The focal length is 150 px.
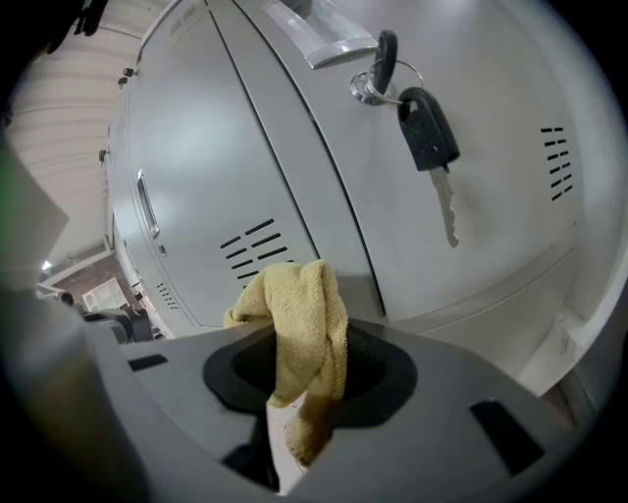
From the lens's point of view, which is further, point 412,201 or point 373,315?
point 373,315

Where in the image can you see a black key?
[430, 133]

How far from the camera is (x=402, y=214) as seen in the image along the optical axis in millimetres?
89

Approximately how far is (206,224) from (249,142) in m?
0.083

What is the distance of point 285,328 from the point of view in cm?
7.4

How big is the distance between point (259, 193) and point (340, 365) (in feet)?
0.401

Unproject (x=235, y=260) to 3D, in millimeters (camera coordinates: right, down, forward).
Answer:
(-70, 12, 124)

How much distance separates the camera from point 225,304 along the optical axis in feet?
0.496

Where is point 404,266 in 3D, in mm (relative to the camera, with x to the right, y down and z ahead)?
(61, 13, 90)

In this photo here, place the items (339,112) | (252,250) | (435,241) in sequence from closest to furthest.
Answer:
(339,112) < (435,241) < (252,250)

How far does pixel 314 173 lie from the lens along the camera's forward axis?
0.081 meters

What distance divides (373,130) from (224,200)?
0.376ft

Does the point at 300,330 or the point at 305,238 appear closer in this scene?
the point at 300,330

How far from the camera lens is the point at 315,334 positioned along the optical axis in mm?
72

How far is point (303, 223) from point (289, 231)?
1.1cm

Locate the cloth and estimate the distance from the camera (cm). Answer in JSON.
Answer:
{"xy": [293, 305], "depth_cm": 7.5}

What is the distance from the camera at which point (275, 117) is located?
7.4cm

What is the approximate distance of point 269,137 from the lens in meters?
0.080

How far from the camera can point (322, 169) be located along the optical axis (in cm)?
7.9
